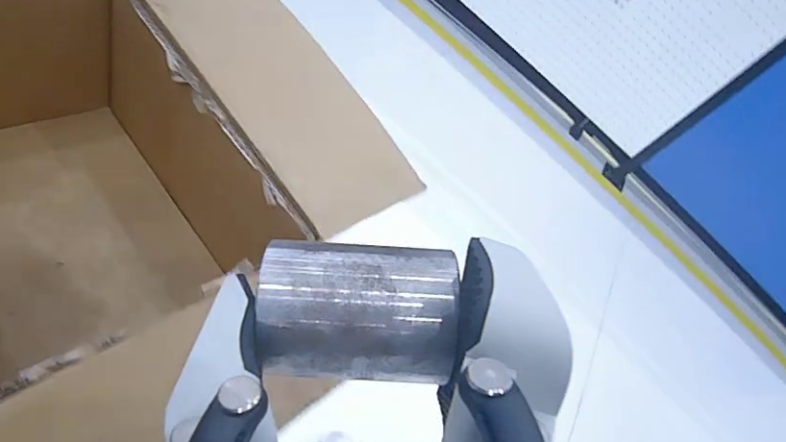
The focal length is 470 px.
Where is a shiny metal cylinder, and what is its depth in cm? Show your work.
Location: (336, 310)
Opposite edges: (256, 306), (456, 317)
Size in pixels = √((456 - 256)² + (317 - 306)²) = 200 px
Physical size ≈ 4.7 cm
Distance = focal length × physical size / size in pixels = 470 × 4.7 / 200 = 11.0 cm
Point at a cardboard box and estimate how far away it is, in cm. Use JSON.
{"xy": [25, 141], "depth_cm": 42.4}
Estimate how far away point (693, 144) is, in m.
2.137
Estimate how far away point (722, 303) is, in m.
2.258
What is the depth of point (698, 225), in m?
2.320
